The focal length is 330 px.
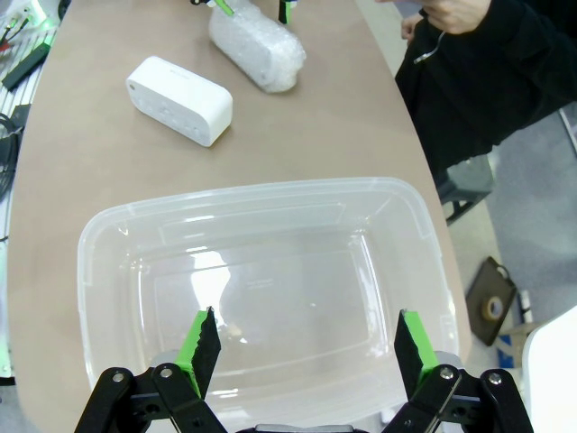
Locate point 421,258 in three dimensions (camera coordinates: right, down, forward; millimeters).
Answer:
(133, 36, 311)

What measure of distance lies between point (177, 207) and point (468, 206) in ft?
4.285

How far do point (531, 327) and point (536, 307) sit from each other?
0.382 metres

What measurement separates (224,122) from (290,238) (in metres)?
0.161

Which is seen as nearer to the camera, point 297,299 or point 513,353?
point 297,299

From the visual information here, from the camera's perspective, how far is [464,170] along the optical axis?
1.083 m

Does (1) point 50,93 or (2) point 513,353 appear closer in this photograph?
(1) point 50,93

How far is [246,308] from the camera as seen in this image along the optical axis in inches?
13.73

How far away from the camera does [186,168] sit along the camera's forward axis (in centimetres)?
38.8

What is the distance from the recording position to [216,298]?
347mm

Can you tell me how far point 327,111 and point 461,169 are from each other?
852 mm

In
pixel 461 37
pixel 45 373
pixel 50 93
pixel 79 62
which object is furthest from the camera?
pixel 461 37

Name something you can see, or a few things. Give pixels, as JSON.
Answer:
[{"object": "clear plastic bin", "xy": [261, 194]}]

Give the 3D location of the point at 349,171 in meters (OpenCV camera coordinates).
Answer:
(0.079, -0.068, 0.426)

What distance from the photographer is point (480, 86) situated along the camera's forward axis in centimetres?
49.8

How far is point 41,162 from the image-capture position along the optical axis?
1.158 ft

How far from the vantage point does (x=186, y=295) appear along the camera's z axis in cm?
34.2

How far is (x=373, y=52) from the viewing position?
516mm
